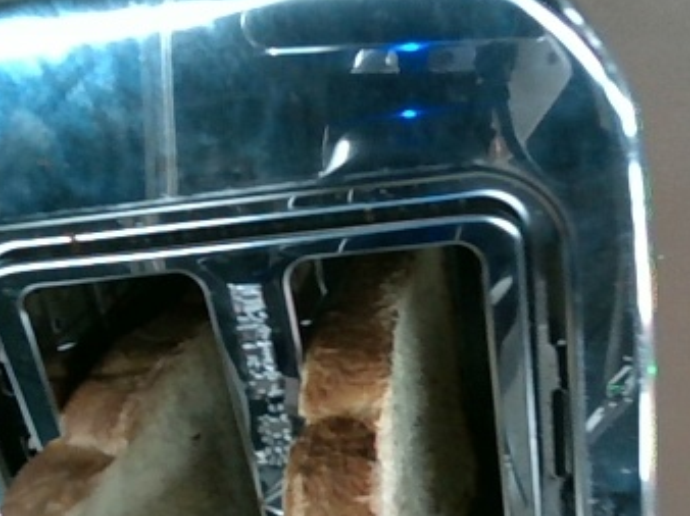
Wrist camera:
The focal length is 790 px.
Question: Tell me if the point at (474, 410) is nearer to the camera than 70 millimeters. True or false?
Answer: false

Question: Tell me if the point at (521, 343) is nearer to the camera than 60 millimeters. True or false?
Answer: false

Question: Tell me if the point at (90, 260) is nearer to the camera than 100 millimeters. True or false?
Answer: false

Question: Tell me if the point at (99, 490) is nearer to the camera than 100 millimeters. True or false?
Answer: false

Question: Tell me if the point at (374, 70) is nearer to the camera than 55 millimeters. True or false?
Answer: false

